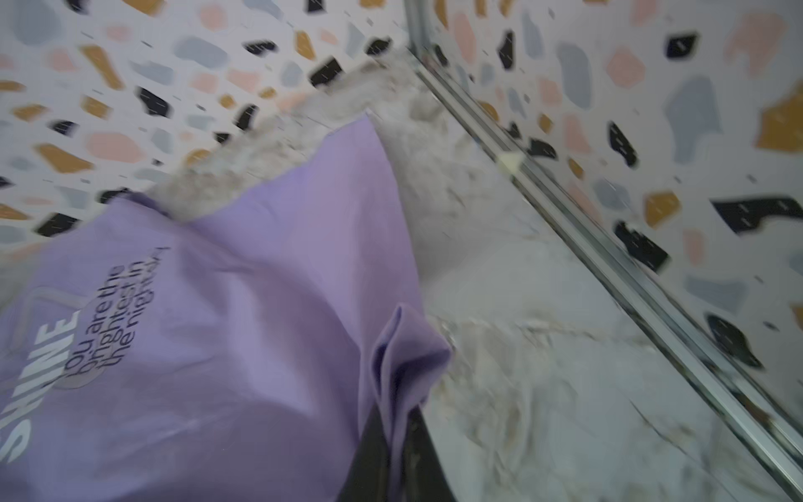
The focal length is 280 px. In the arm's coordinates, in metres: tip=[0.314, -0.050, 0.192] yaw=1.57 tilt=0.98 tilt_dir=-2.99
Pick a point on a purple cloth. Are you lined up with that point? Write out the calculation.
Purple cloth: at (132, 316)
Spot straight below the gripper: (392, 409)
Gap right in the picture ≈ -0.278 m
Gap up in the picture ≈ 0.076 m
Picture right, in the arm's axes = (cos(yaw), sin(yaw)) = (cos(1.57), sin(1.57)) = (0.001, 1.000)
Picture up, in the arm's axes = (-sin(yaw), cos(yaw)) = (-1.000, 0.001)
Move = gap right × picture right + gap up × picture up = -0.278 × (0.001, 1.000) + 0.076 × (-1.000, 0.001) = (-0.076, -0.278) m
New position = tip + move = (0.314, -0.050) + (-0.076, -0.278) = (0.238, -0.328) m
Distance to move = √((-0.076)² + (-0.278)²) = 0.288 m
Lined up (within 0.02 m)? 0.288 ≥ 0.02, so no
